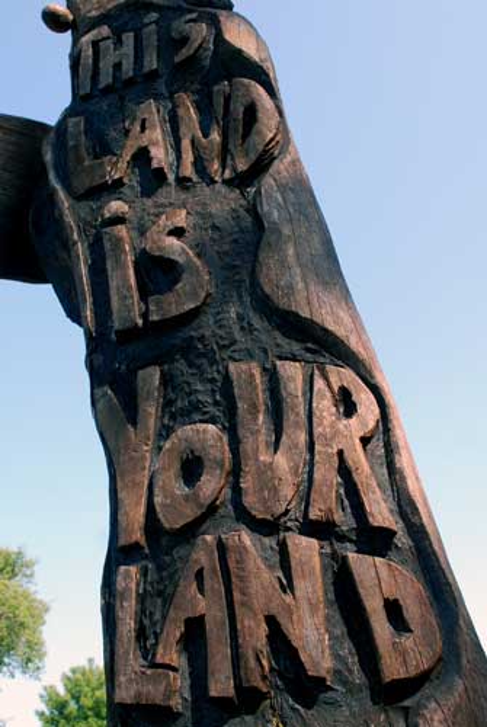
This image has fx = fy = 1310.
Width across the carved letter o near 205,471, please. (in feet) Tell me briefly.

Maybe 0.3 feet.

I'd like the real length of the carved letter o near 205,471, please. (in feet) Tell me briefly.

About 0.5 feet.

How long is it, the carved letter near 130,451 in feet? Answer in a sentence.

I'd say 0.7 feet.

